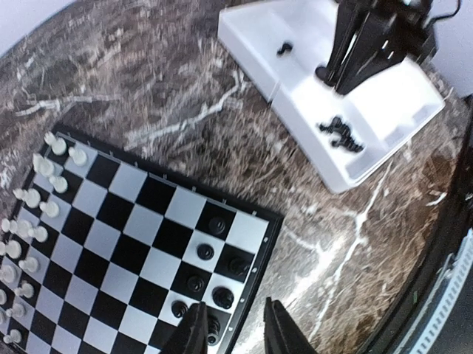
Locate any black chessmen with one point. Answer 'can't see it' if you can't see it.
x=205, y=251

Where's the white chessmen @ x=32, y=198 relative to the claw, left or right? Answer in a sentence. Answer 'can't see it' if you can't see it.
To grasp the white chessmen @ x=32, y=198, the jaws have to slide left.

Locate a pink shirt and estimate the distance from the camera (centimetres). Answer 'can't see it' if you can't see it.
can't see it

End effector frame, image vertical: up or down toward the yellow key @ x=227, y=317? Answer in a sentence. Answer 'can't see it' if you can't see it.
can't see it

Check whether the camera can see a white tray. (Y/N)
Y.

